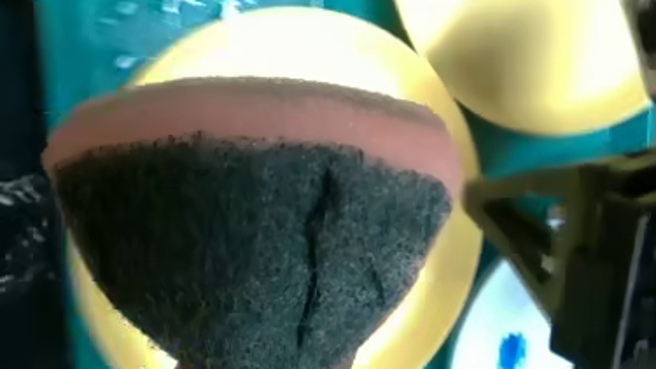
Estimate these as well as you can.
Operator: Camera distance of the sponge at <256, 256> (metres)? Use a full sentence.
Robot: Along the camera's viewing axis, the sponge at <256, 256> is 0.069 metres out.
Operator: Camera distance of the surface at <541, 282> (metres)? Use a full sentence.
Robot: Along the camera's viewing axis, the surface at <541, 282> is 0.233 metres out.
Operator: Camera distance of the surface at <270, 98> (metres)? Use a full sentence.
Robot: Along the camera's viewing axis, the surface at <270, 98> is 0.068 metres out.
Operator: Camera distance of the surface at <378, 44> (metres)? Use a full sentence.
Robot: Along the camera's viewing axis, the surface at <378, 44> is 0.260 metres out.
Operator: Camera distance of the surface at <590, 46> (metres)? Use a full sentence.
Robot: Along the camera's viewing axis, the surface at <590, 46> is 0.309 metres out.
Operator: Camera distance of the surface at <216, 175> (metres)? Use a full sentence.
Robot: Along the camera's viewing axis, the surface at <216, 175> is 0.065 metres out.
